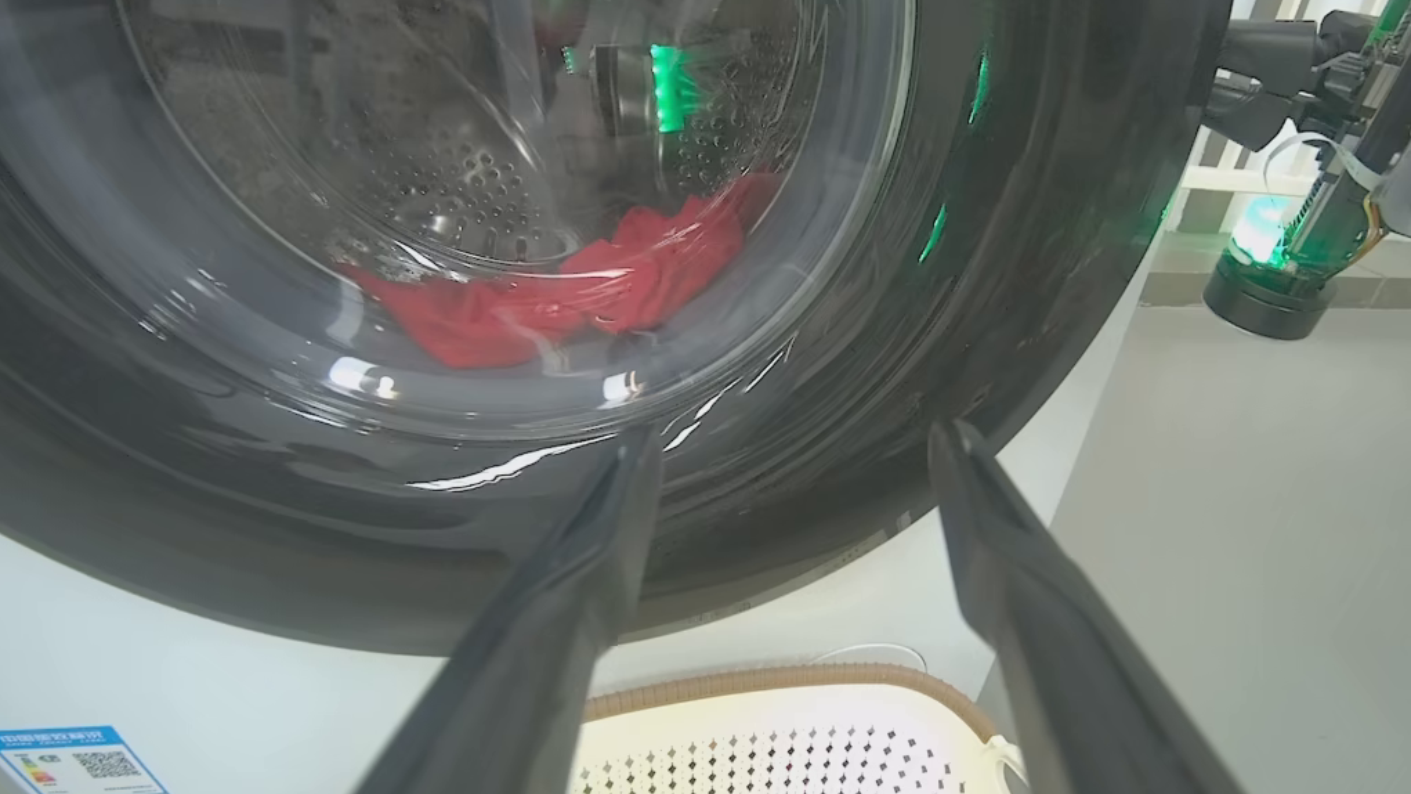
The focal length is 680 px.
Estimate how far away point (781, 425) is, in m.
0.305
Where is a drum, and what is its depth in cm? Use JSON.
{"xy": [462, 181], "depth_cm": 31.0}
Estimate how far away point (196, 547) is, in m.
0.259
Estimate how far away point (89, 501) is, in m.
0.238
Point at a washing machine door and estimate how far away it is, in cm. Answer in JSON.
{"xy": [1057, 195], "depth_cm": 25.0}
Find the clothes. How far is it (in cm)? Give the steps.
Position in the image: (572, 292)
Edges: (400, 321), (742, 245)
Span in the image = sqrt((742 - 400)**2 + (321 - 245)**2) = 350 px
Physical span ~ 16.7 cm
Depth = focal length * physical span / span in the image = 680 * 16.7 / 350 = 32.4 cm
